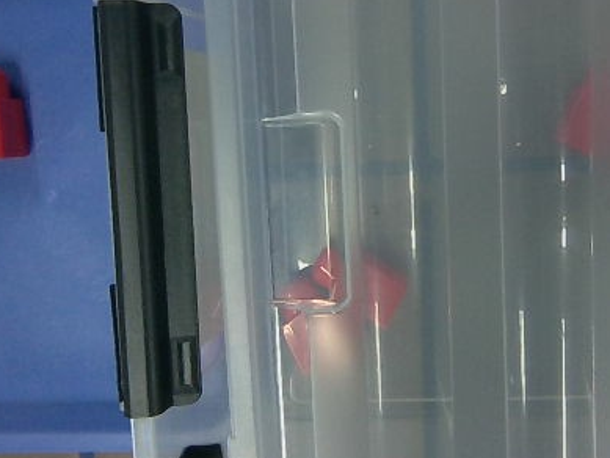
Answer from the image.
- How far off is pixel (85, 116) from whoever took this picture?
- About 49.0 centimetres.
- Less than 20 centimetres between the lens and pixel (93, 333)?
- Nope.
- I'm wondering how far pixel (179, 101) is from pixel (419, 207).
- About 19.9 centimetres.
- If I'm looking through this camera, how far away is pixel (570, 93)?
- About 44.0 centimetres.
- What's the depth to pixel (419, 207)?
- About 46.3 centimetres.
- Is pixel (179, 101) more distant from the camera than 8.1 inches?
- Yep.
